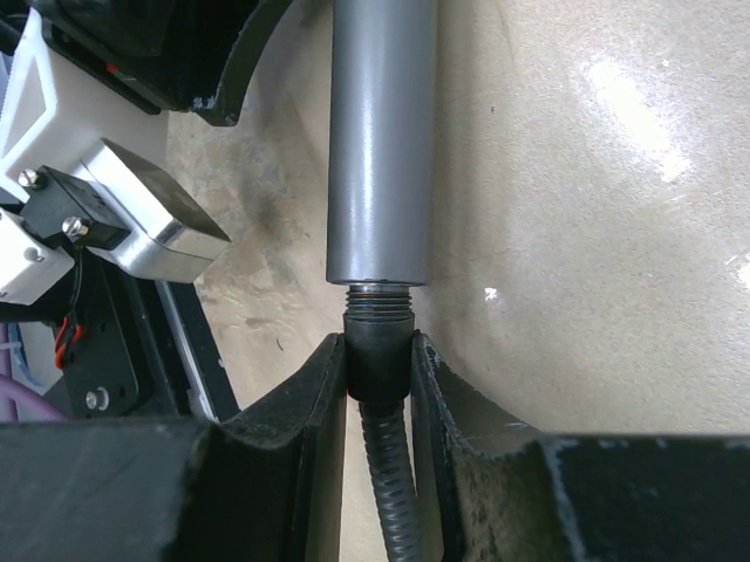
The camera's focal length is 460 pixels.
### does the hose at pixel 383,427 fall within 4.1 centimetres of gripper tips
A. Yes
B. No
A

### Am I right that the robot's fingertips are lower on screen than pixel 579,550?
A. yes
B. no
B

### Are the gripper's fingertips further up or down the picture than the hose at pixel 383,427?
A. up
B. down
A

